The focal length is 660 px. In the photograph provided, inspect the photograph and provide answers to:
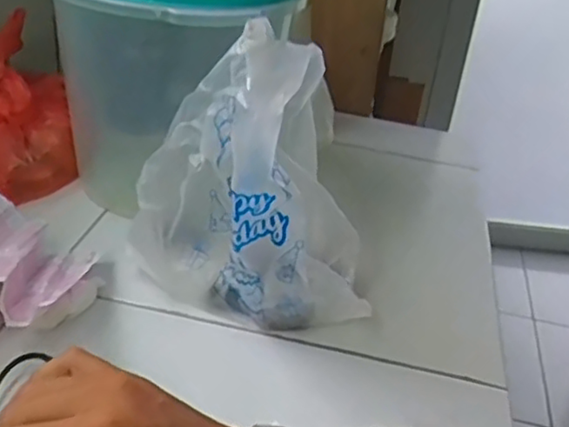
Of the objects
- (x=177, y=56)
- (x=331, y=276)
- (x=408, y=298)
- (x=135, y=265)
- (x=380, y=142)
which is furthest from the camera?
(x=408, y=298)

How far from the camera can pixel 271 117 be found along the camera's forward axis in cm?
45.7

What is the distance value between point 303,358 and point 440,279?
0.563 m

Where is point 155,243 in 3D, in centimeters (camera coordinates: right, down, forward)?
(-11.2, 2.6, 57.0)

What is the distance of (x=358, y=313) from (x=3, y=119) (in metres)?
0.408

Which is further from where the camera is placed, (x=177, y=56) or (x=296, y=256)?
(x=177, y=56)

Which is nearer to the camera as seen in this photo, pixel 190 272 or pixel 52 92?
pixel 190 272

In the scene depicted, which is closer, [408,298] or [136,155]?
[136,155]

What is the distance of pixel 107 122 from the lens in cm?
68.6

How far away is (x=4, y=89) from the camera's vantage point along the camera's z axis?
66.6cm

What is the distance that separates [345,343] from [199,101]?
0.775 ft

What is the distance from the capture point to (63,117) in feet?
2.313

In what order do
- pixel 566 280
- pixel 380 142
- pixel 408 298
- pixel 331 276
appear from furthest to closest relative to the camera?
1. pixel 566 280
2. pixel 408 298
3. pixel 380 142
4. pixel 331 276

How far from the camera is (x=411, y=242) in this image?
1.030 metres

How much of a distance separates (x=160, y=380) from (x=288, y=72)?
0.272 m

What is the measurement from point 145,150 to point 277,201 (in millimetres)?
278

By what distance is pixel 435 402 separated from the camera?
52.1cm

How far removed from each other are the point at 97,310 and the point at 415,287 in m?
0.646

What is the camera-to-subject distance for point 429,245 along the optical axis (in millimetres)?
1023

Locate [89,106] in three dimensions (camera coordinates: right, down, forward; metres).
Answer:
(-0.201, -0.110, 0.673)

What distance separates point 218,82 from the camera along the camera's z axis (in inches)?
21.17

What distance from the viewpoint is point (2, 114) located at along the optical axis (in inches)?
26.29

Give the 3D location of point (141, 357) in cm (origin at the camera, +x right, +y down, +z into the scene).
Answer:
(-11.7, 11.8, 54.2)
